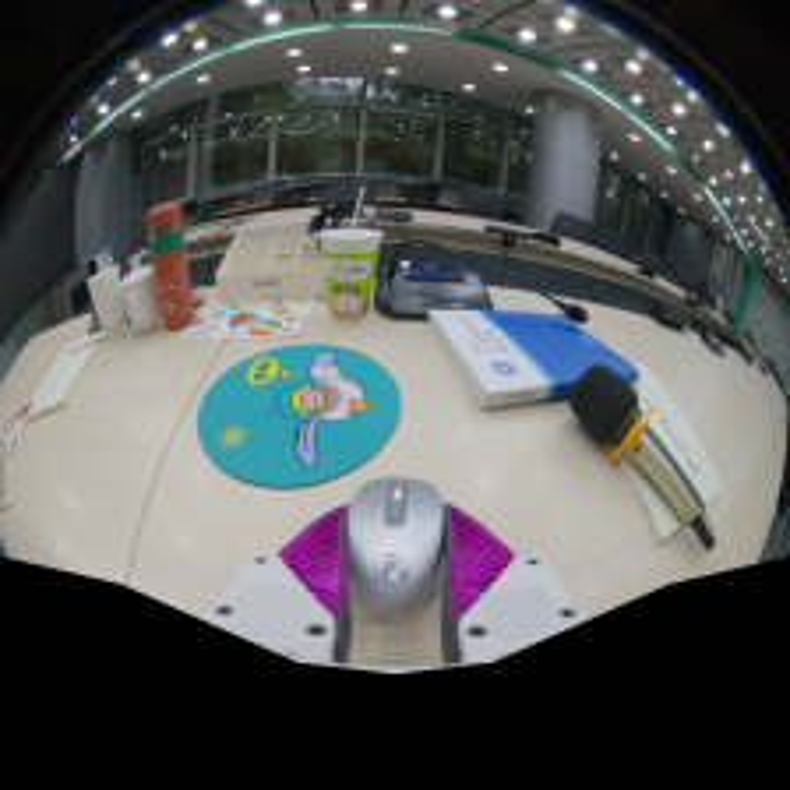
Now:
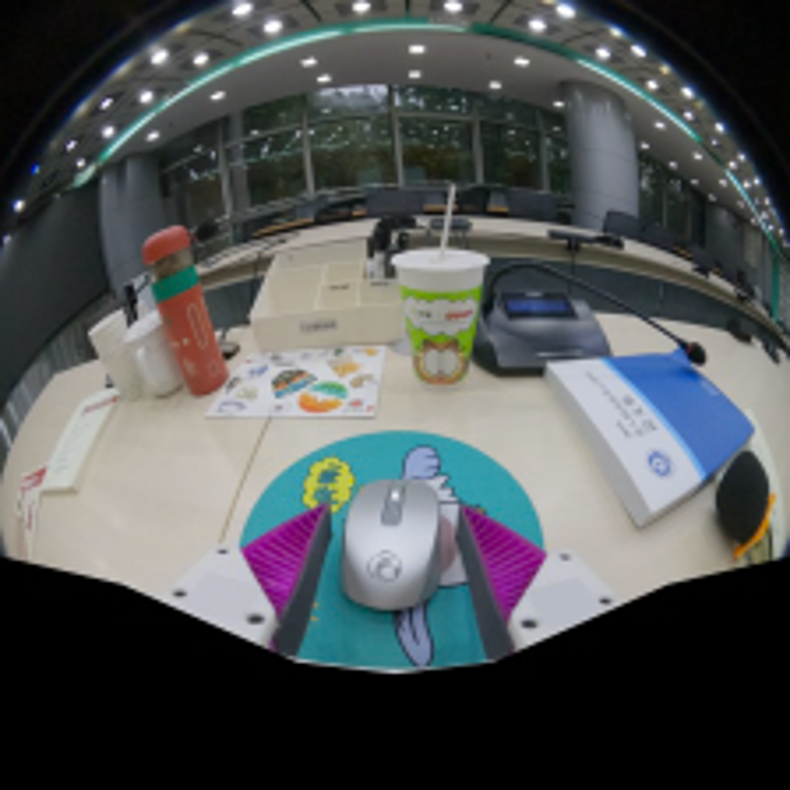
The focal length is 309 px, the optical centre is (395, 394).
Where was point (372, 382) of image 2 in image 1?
[300, 319]
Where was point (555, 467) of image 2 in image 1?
[419, 368]
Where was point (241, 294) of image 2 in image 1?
[198, 268]
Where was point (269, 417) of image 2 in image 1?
[226, 339]
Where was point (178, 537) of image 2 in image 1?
[154, 411]
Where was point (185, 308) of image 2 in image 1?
[172, 263]
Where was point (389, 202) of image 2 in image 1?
[343, 191]
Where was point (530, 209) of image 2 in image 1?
[479, 206]
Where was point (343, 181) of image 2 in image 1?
[304, 168]
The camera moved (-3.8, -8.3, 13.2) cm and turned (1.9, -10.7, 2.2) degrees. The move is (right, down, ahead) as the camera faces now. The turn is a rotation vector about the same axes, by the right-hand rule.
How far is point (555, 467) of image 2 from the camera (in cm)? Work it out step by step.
Match in image 1: (419, 368)
Lens distortion: too large to triangulate
Estimated depth ≈ 23.3 cm
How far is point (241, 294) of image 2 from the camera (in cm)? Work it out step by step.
Match in image 1: (198, 268)
Lens distortion: too large to triangulate
Estimated depth ≈ 174.0 cm
